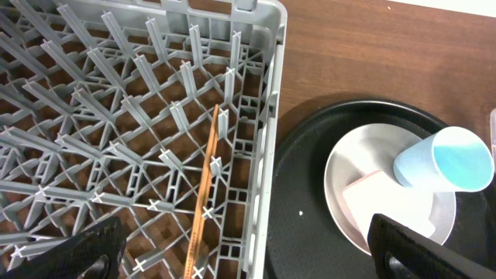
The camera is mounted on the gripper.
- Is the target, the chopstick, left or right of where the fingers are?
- left
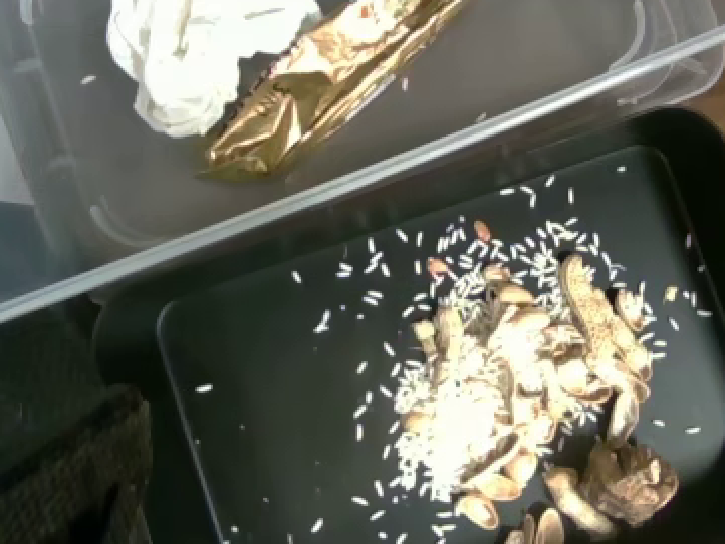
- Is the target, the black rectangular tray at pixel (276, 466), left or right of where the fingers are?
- left
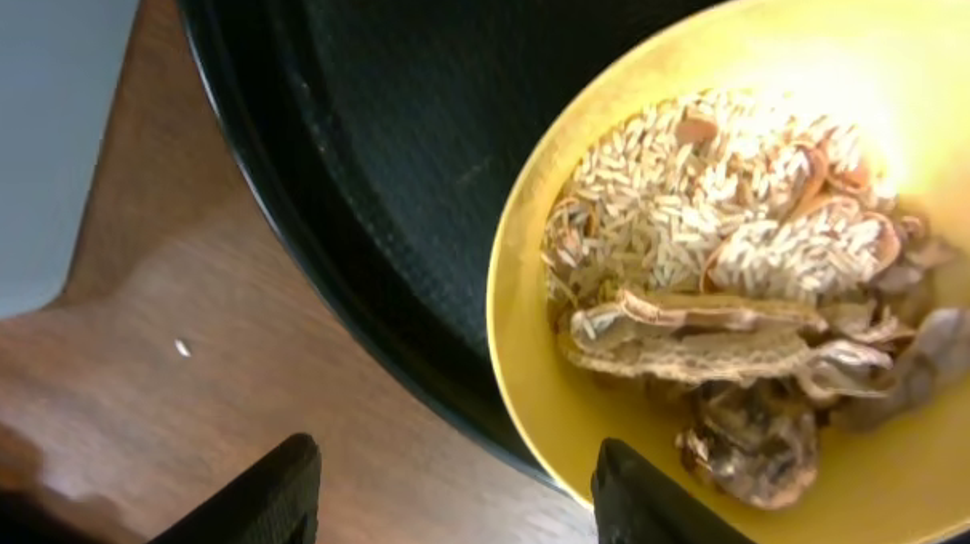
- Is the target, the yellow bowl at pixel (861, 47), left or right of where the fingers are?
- right
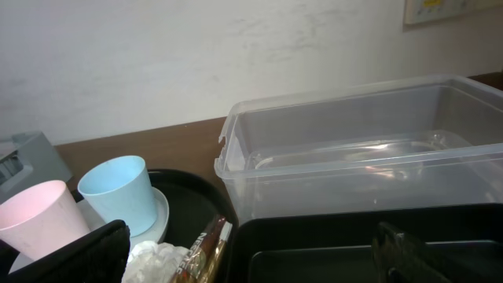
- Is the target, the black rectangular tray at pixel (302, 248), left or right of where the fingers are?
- right
